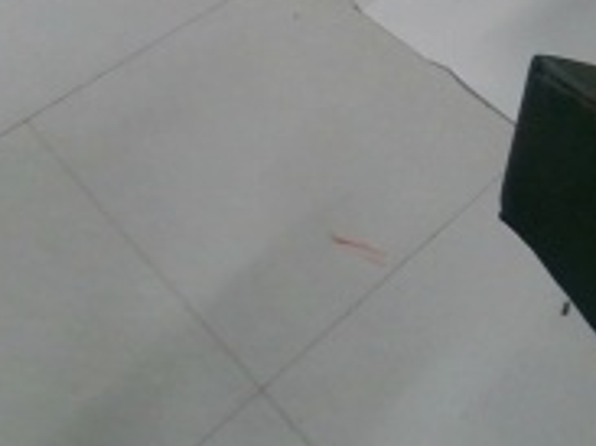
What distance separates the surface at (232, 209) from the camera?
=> 6.8 inches
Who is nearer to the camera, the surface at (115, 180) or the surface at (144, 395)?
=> the surface at (144, 395)
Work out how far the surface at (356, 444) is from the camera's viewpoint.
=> 5.9 inches
